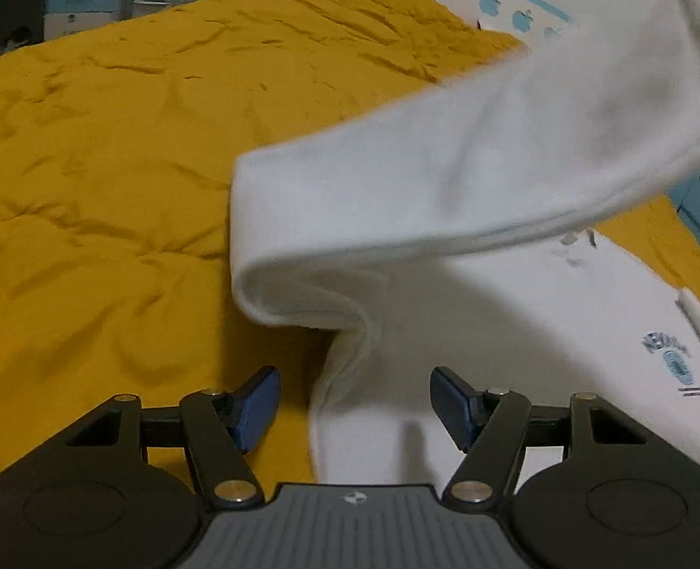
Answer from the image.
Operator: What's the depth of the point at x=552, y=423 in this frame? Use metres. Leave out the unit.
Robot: 0.088
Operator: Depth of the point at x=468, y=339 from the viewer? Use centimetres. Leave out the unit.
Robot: 23.3
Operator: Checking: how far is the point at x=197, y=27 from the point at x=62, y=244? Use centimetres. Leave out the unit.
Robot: 63.4
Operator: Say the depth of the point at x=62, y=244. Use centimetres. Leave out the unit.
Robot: 19.1
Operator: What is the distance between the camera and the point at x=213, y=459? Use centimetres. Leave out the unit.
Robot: 7.0
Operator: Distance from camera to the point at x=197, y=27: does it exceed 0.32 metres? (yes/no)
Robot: yes
